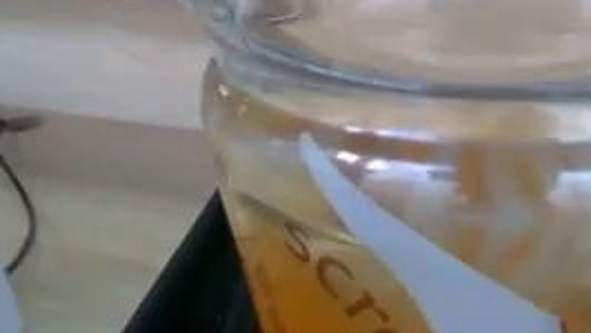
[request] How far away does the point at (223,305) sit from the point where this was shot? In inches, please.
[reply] approximately 3.8 inches
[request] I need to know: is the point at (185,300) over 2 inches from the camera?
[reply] yes
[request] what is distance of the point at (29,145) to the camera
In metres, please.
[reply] approximately 0.809 metres
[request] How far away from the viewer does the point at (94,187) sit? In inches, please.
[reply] approximately 27.8 inches
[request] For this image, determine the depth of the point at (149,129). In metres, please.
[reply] approximately 0.823 metres
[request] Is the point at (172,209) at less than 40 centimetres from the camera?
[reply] no
